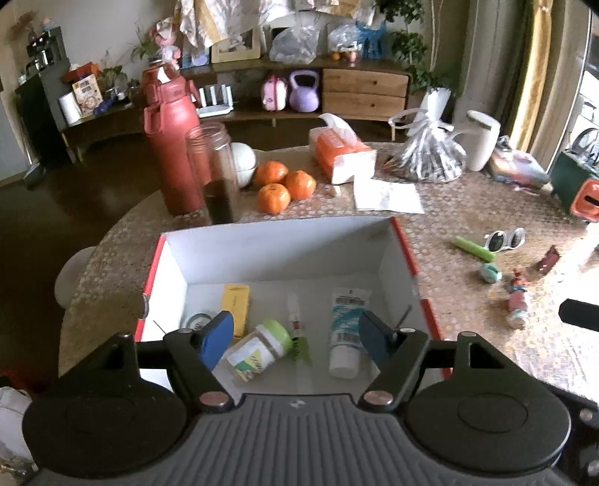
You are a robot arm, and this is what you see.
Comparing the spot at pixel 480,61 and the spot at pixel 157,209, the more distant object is the spot at pixel 480,61.
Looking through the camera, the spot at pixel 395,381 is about seven centimetres away.
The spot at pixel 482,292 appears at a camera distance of thirty-six centimetres.
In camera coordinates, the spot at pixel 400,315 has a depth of twenty-nine centimetres.
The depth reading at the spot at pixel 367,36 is one hundred thirty-four centimetres.
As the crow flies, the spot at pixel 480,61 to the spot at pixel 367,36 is seventy-one centimetres.
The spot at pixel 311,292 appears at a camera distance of thirty-six centimetres.
